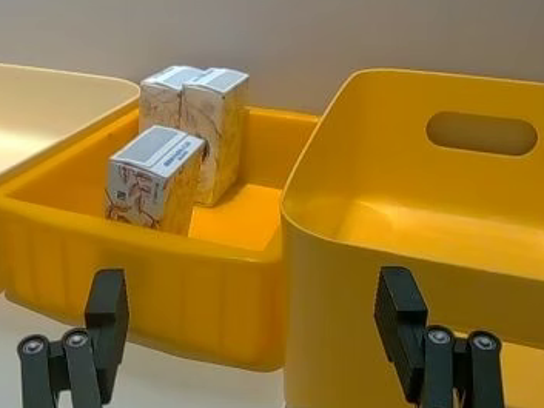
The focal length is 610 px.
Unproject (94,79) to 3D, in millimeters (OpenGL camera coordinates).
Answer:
(-169, 119, -560)

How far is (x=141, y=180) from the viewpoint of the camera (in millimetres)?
314

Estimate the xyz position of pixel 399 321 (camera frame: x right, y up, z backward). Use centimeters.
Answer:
(3.2, -3.0, -16.1)

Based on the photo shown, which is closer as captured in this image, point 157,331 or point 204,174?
point 157,331

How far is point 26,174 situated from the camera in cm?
36.9

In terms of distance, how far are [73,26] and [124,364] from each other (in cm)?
35.2

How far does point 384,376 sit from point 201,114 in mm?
272

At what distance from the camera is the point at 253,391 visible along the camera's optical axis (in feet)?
1.054

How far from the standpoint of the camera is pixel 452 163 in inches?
19.50

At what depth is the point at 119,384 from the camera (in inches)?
12.54

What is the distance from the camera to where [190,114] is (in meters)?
0.463

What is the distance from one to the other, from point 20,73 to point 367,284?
1.577 feet

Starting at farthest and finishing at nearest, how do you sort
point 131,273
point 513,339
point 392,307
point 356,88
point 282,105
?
1. point 282,105
2. point 356,88
3. point 131,273
4. point 513,339
5. point 392,307

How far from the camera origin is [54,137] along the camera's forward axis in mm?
590

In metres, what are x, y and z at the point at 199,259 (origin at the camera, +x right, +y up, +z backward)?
(-0.037, -0.028, -0.304)

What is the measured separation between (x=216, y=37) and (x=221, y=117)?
9.9cm

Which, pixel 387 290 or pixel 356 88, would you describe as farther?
pixel 356 88

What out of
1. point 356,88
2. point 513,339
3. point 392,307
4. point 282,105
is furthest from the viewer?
point 282,105

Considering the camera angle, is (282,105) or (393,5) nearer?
(393,5)

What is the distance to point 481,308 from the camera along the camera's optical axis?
22.0cm

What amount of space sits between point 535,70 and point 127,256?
13.04 inches

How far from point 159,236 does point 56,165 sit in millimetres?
120

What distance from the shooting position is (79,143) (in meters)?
0.422
